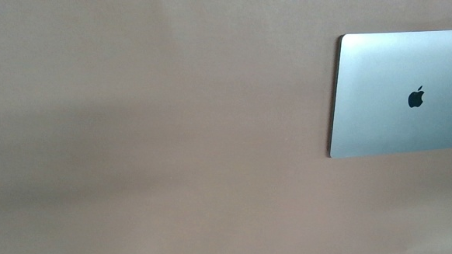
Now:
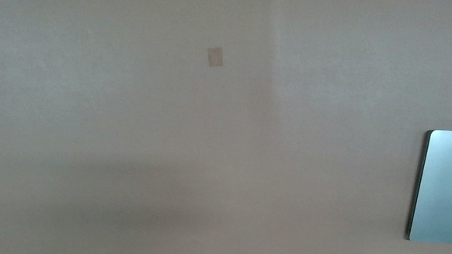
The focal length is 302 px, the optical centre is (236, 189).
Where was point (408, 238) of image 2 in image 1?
[329, 156]
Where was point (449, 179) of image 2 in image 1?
[364, 88]
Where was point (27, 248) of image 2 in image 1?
out of view
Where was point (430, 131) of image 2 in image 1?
[341, 36]
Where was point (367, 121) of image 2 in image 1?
[273, 31]
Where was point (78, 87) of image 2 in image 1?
out of view
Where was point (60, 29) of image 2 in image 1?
out of view
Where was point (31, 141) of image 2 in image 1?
out of view
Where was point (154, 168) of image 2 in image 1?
[40, 116]
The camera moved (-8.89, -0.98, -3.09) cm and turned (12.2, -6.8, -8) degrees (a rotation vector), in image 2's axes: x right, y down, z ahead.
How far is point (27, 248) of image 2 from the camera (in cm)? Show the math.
In image 1: out of view, so can't triangulate
Estimated depth ≈ 58.9 cm
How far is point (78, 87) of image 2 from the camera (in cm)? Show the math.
In image 1: out of view, so can't triangulate
Estimated depth ≈ 51.4 cm
